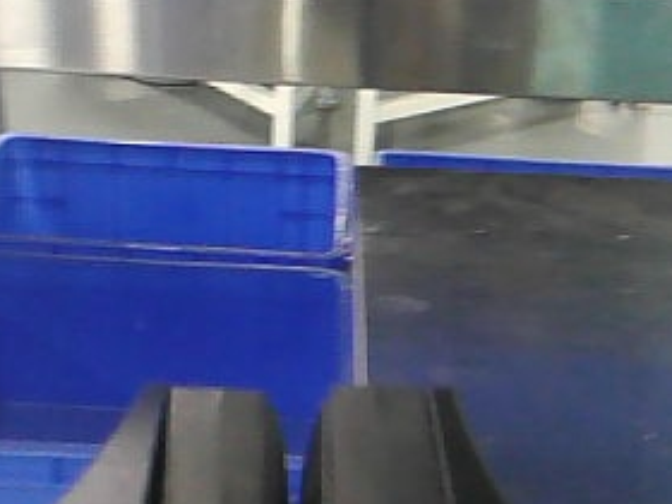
what depth is pixel <498, 1> at
Reply in plain English.
Relative to the camera, pixel <498, 1> sits at a depth of 0.59 m.
From this vantage point, how far off is pixel <190, 183>? Reply in plain English.
The scene depth at pixel <190, 183> is 1.19 m.
Tell me how far into the scene pixel <634, 219> sits, measured from the camera. Reply in plain English.
From the lens, pixel <634, 219> is about 0.61 m away.
